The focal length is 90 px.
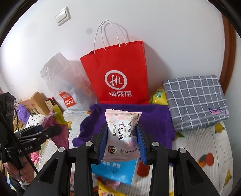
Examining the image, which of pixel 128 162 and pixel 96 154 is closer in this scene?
pixel 96 154

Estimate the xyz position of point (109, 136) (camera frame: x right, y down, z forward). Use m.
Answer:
(-0.015, 0.039, 0.101)

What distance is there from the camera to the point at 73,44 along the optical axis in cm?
34.1

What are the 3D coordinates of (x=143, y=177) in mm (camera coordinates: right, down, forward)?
(60, 220, 202)

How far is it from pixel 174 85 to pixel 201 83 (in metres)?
0.15

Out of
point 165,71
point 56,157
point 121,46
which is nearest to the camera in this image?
point 56,157

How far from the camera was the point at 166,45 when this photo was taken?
295mm

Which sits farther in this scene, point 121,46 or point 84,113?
point 84,113

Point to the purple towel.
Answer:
(150, 120)

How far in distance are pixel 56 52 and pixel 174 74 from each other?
0.64 m

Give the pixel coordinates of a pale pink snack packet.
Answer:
[122, 134]

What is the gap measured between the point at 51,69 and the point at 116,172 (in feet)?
1.37

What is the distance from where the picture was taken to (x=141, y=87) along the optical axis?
332 mm

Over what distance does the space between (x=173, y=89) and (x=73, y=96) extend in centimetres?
44.9

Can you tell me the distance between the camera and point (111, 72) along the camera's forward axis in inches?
12.25

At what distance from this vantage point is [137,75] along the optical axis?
302mm

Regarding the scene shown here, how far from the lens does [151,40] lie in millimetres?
296

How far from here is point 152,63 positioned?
36.5 centimetres

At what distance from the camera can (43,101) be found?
686mm
